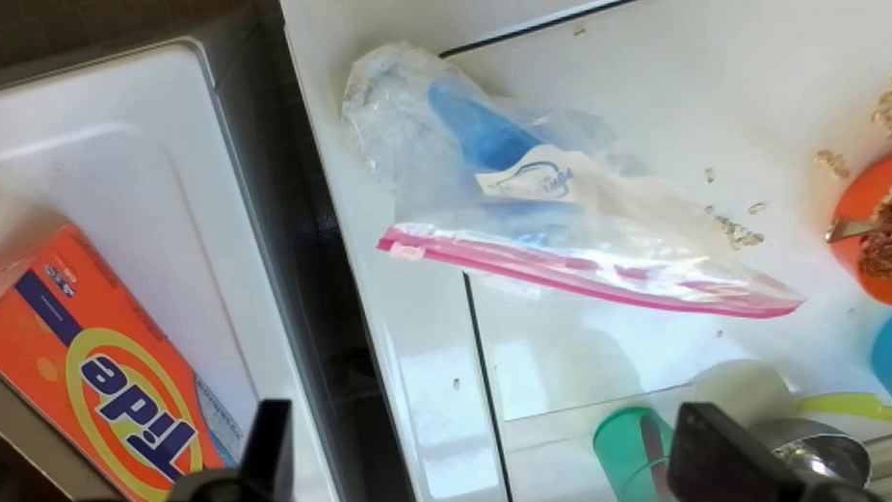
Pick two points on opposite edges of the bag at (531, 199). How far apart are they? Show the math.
True span ≈ 29.5 cm
Endpoints: (351, 130), (799, 303)
Apparent span = √((799 - 351)² + (303 - 130)²) = 480 px
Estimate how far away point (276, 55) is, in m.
0.567
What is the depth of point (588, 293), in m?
0.358
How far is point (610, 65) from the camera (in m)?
0.482
